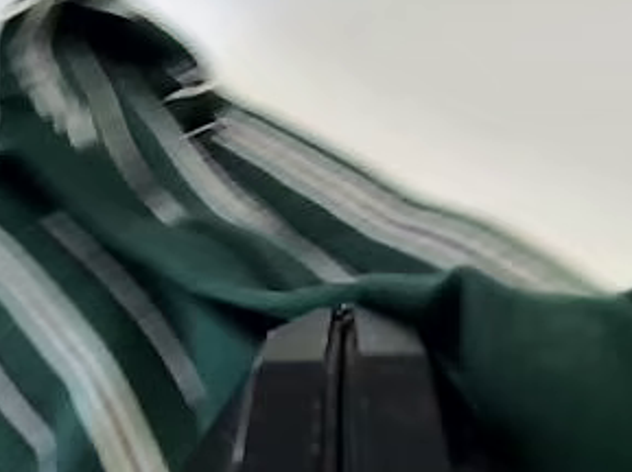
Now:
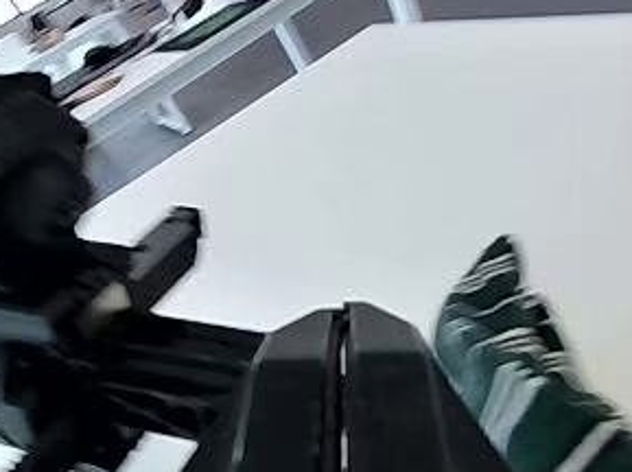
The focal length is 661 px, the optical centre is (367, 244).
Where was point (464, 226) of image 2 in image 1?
out of view
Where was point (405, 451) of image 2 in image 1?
on the gripper
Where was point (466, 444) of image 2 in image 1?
on the gripper
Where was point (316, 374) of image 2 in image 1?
on the gripper
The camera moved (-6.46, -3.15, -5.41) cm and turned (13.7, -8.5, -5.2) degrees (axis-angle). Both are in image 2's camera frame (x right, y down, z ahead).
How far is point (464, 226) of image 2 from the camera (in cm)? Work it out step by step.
Same point in image 1: out of view, so can't triangulate
Depth ≈ 40.5 cm
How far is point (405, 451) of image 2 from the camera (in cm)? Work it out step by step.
Same point in image 1: it moves with the camera, so can't triangulate
Depth ≈ 6.5 cm
